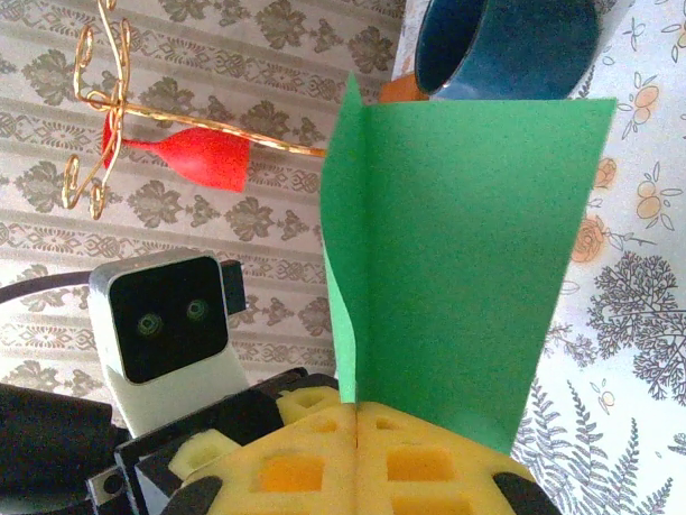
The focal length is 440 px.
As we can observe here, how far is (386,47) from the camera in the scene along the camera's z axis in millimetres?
664

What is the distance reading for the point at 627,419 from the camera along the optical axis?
0.714ft

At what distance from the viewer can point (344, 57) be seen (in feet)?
2.141

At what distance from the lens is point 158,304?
6.28 inches

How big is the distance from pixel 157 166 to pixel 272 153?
0.533 feet

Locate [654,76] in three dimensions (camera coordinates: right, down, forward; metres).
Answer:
(0.165, -0.096, 0.227)

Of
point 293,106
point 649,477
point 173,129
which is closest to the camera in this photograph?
point 649,477

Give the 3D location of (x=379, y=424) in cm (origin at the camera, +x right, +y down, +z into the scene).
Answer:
(0.7, 3.1, 8.0)

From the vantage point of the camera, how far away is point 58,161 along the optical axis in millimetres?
581

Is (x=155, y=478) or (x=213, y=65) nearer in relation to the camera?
(x=155, y=478)

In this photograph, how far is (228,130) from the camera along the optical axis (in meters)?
0.516

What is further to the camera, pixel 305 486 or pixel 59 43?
pixel 59 43

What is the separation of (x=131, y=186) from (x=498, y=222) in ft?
2.010

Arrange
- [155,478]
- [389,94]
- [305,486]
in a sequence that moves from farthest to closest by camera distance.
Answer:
[389,94] → [155,478] → [305,486]

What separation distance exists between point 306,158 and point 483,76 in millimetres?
430

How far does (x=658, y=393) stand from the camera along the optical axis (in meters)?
0.204

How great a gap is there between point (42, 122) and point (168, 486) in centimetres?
61.2

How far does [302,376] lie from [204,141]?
0.452 m

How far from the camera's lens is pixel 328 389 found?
16.7 cm

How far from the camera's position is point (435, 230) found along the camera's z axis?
108 millimetres

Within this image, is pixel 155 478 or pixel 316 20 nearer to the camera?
pixel 155 478

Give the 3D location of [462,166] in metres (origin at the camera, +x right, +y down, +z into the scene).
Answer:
(0.028, -0.021, 0.103)

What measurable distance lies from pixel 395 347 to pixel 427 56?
0.266 meters
